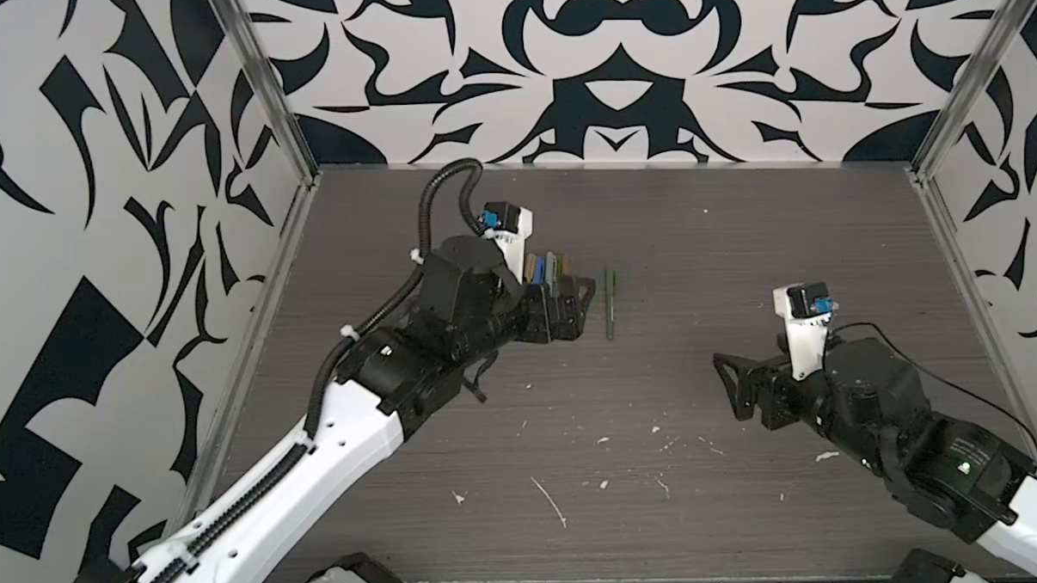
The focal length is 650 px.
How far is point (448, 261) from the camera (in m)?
0.553
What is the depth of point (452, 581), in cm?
78.9
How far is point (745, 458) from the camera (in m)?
0.889
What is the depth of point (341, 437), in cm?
48.3
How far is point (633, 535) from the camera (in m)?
0.822
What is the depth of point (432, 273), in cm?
55.1
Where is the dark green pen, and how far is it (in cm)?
(641, 286), 107.4 cm
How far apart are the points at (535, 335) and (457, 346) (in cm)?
10.8
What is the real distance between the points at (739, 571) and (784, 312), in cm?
36.5
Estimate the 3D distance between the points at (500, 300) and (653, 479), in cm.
38.3
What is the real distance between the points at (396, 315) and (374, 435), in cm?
12.5
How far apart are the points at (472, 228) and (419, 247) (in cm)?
9.9
